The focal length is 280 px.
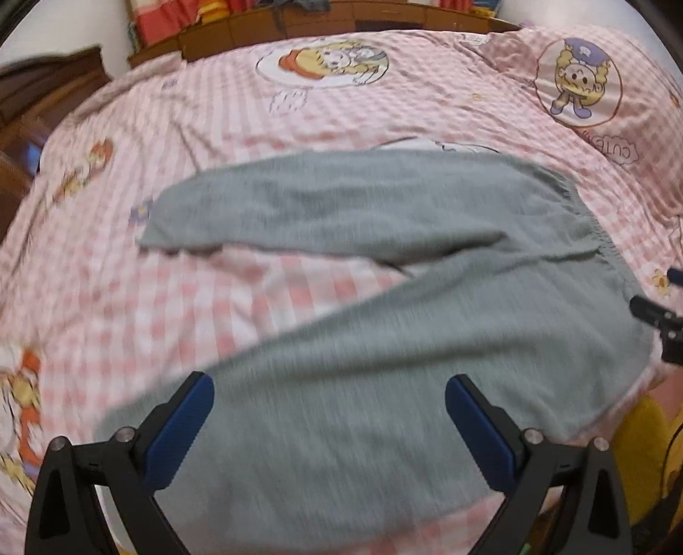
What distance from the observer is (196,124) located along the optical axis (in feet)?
1.479

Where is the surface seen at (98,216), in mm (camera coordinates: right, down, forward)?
(-393, -109, 321)

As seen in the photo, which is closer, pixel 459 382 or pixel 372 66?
pixel 459 382

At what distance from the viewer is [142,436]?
0.057 m

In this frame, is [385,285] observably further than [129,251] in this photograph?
No

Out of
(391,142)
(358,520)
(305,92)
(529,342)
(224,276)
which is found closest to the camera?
(358,520)

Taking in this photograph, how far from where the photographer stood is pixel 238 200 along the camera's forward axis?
306 mm

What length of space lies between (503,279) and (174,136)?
0.621m

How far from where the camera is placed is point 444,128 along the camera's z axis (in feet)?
1.327

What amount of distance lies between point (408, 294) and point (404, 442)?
0.378ft

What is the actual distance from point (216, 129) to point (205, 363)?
1.438 feet

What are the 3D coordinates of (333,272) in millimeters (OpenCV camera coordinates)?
(-7, -4, 238)

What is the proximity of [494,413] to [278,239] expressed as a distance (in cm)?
23.5

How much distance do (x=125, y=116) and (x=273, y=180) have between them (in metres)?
0.651

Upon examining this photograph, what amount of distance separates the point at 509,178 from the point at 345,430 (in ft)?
1.201

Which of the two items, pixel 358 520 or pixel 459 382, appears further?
pixel 358 520

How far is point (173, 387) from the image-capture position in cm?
17.5

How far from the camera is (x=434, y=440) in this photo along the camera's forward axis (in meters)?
0.159

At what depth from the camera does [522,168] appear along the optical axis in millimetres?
338

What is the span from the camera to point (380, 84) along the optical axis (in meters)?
0.554

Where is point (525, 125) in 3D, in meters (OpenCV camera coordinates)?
(0.412, -0.345, 0.458)

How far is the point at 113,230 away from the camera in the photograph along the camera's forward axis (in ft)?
1.008

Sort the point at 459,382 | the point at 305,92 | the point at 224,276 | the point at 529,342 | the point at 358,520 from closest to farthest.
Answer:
the point at 459,382
the point at 358,520
the point at 529,342
the point at 224,276
the point at 305,92
